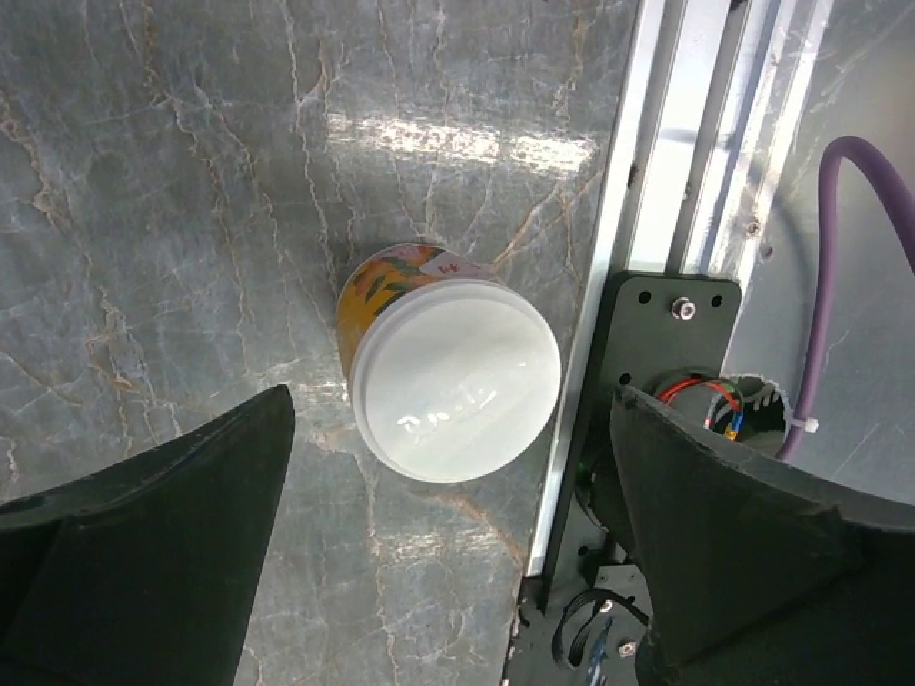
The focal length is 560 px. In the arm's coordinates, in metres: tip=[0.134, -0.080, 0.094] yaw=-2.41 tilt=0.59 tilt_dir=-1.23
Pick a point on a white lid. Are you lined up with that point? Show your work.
White lid: at (455, 370)
Spot straight below the gripper: (437, 384)
Error right in the picture ≈ 0.005 m
Error up in the picture ≈ 0.004 m
Picture right, in the arm's axes = (cos(yaw), sin(yaw)) = (cos(-2.41), sin(-2.41)) = (-0.744, -0.668)
Picture up, in the arm's axes = (-sin(yaw), cos(yaw)) = (0.668, -0.744)
Move = error right × picture right + error up × picture up = 0.005 × (-0.744, -0.668) + 0.004 × (0.668, -0.744) = (-0.001, -0.006) m
Goal = tip + move = (0.134, -0.080) + (-0.001, -0.006) = (0.133, -0.086) m
Distance to move = √((-0.001)² + (-0.006)²) = 0.006 m
Lined up (within 0.02 m)? 0.006 < 0.02, so yes
